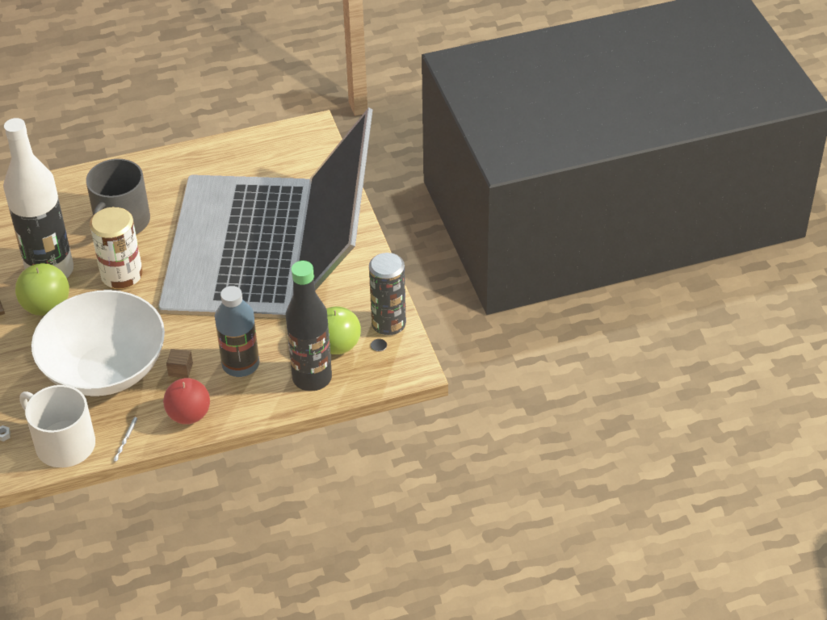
| width of the bottle at [308, 332] | 0.2 ft |
| width of the bowl at [98, 341] | 0.6 ft |
| spatial distance the bowl at [98, 341] to the bottle at [308, 332] | 1.2 ft |
